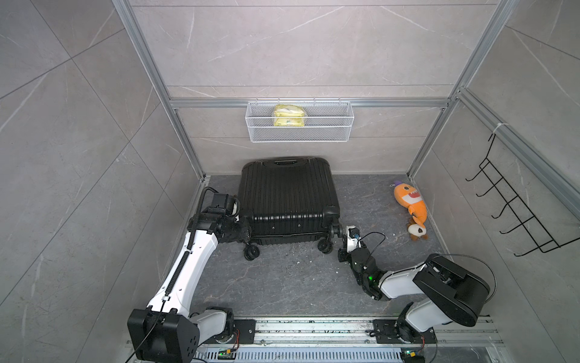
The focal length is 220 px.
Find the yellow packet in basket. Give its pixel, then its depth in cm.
(285, 115), 89.5 cm
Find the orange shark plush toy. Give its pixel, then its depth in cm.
(407, 196), 103.1 cm
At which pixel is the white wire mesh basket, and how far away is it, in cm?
(278, 121), 88.2 cm
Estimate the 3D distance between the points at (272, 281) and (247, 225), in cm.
29.9
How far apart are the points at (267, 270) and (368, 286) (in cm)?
40.0
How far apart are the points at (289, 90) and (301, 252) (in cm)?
67.8
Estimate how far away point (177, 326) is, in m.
0.38
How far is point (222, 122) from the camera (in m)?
1.02
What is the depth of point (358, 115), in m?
0.99
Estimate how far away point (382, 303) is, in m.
0.81
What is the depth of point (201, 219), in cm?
53.8
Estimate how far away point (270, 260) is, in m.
0.92
